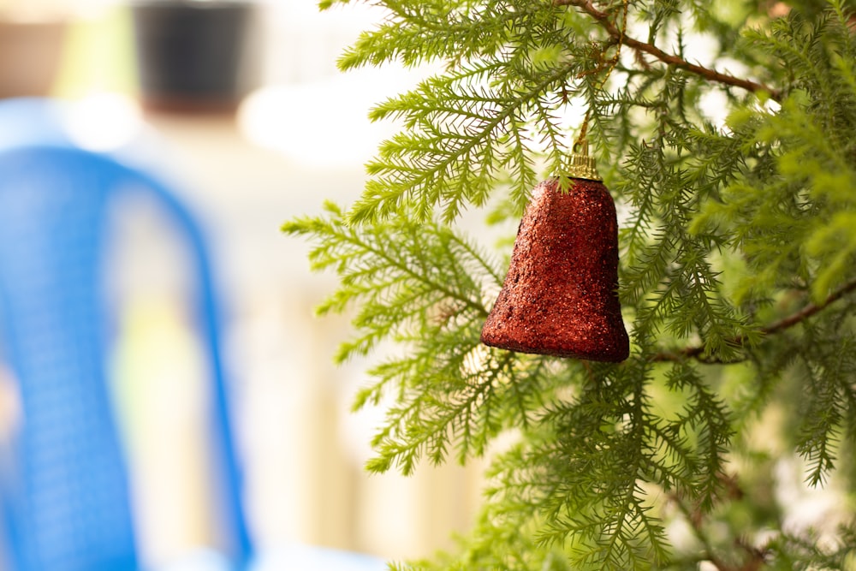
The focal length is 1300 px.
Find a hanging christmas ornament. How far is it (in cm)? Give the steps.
Location: (563, 273)
Edge pixels: (551, 353), (584, 139)
Size in the image = sqrt((584 - 551)^2 + (353 - 139)^2) = 217 px
True size ≈ 6.4 cm
Depth = focal length * true size / size in the image = 1300 * 6.4 / 217 = 38.3 cm
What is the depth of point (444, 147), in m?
0.387
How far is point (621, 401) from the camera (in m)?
0.425
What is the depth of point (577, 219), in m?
0.384
